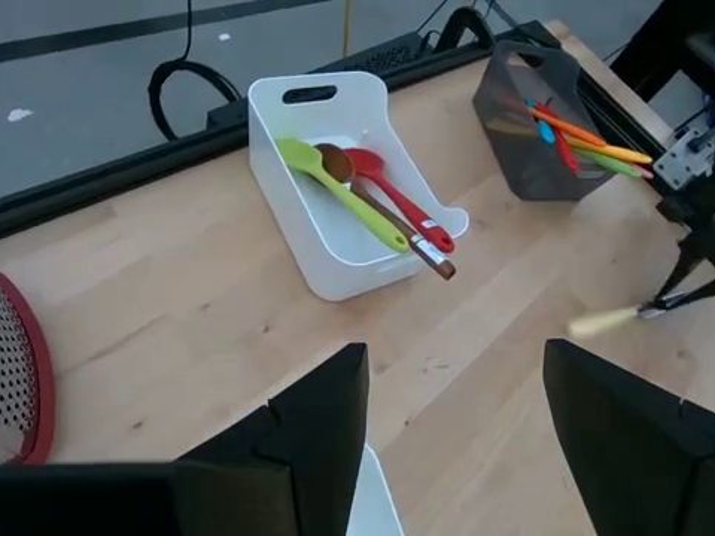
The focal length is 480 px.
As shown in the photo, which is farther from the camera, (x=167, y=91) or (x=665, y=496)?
(x=167, y=91)

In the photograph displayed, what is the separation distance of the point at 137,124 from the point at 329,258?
4.622 ft

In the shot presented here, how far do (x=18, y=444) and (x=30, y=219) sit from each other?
0.551ft

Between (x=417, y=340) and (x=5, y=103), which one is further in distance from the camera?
(x=5, y=103)

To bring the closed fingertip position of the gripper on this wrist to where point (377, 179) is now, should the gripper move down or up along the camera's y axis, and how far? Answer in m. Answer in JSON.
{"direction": "up", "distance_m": 0.104}

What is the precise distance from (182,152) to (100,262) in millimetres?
123

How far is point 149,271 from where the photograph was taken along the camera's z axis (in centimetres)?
39.3

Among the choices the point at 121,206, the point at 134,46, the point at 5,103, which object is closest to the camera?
the point at 121,206

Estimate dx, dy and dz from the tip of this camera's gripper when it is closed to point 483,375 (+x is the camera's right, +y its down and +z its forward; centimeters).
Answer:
(9.4, 7.9, 32.4)

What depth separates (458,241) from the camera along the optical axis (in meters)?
0.505

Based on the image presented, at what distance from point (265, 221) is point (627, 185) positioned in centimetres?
51.4

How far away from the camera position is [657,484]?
62 mm

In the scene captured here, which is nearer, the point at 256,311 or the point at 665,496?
the point at 665,496

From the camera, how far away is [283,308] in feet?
1.347

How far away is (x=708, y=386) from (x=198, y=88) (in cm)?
159.8

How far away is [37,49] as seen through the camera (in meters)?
1.585

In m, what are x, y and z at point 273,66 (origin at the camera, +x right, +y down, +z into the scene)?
(-0.309, -0.755, 1.844)

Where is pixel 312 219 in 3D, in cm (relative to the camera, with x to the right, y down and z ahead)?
(-3.3, -3.6, 36.5)

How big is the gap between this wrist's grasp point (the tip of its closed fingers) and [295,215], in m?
0.301

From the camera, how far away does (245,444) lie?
0.064 meters

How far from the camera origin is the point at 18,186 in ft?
4.377

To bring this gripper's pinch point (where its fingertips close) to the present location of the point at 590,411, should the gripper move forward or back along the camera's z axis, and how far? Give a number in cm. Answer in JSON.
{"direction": "back", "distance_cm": 2.8}

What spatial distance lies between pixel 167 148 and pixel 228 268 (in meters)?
0.122

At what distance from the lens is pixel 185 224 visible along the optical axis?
425 millimetres

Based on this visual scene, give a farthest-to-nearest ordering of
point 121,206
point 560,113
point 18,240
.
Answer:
point 560,113 → point 121,206 → point 18,240

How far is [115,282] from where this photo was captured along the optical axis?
38.1cm

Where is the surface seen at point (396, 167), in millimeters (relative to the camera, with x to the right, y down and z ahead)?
(40, -100, 478)
